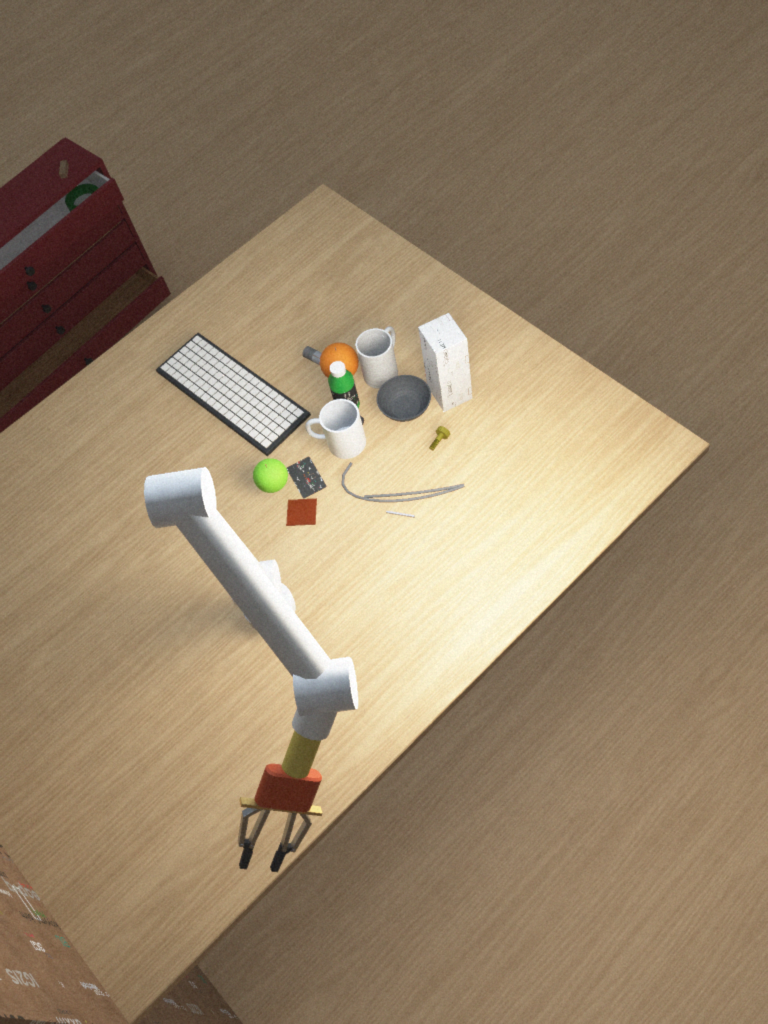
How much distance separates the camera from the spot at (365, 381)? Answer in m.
2.11 m

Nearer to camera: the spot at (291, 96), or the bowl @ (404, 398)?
the bowl @ (404, 398)

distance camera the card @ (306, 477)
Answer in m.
2.02 m

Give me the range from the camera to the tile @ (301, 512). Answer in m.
1.98 m

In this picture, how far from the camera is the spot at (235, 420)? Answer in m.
2.09 m

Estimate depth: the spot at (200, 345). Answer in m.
2.20 m

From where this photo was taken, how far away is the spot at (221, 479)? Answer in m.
2.05 m

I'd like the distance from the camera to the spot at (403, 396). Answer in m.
2.08 m

